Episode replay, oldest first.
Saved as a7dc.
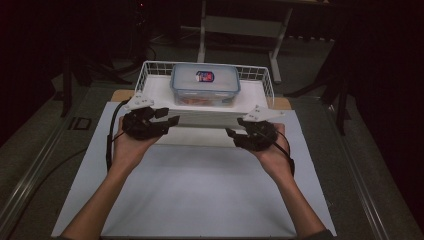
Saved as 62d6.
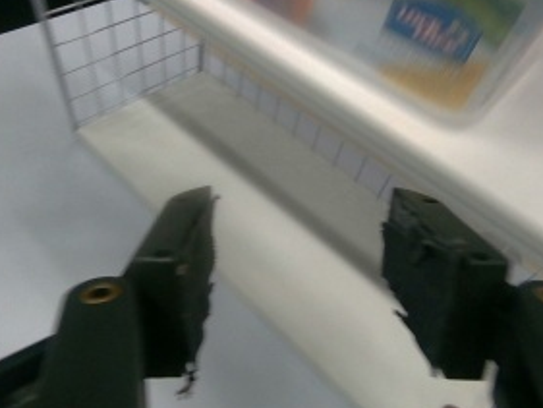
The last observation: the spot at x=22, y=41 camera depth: 18.6 inches.
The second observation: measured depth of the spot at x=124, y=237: 13.1 inches.
